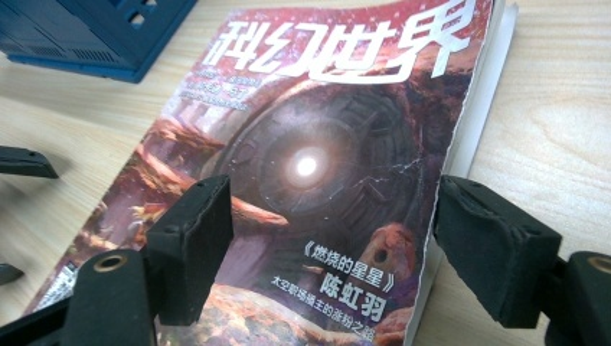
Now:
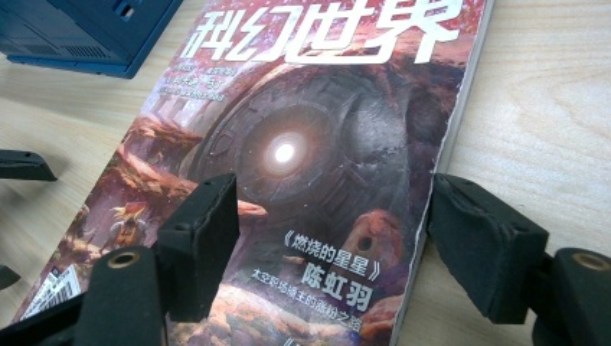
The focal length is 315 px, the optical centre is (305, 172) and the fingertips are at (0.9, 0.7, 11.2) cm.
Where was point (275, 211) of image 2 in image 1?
[297, 222]
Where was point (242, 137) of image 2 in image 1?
[265, 148]
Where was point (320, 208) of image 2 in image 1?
[340, 221]
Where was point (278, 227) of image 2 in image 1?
[299, 237]
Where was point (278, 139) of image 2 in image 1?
[301, 152]
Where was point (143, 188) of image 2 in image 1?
[163, 189]
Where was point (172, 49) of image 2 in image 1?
[182, 57]
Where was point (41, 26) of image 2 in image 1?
[52, 30]
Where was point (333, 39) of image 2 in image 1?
[357, 60]
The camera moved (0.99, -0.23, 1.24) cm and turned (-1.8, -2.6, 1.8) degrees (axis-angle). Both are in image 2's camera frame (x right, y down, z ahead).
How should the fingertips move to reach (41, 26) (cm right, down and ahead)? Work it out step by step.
Same point in image 1: (52, 30)
Lens distortion: small
With the camera's turn undone = (52, 30) rotated by (1.8, 2.6, -1.8) degrees = (67, 31)
Shift in x = 67 - 41 = 26 px
Pixels from centre = 67 - 305 = -238 px
Depth = (focal length · move right - pixels from centre · move ahead) / shift = (315 · 0.99 - (-238) · 1.24) / 26 = (311.85 - (-295.12)) / 26 = 606.97 / 26 = 23.3 cm
Right of the camera ≈ -19.8 cm
Down from the camera ≈ -10.9 cm
From the fingertips = (right, down, depth) - fingertips = (-19.8, -10.9, 23.3) - (0.9, 0.7, 11.2) = (-20.7, -11.6, 12.1) cm
Between the fingers? no
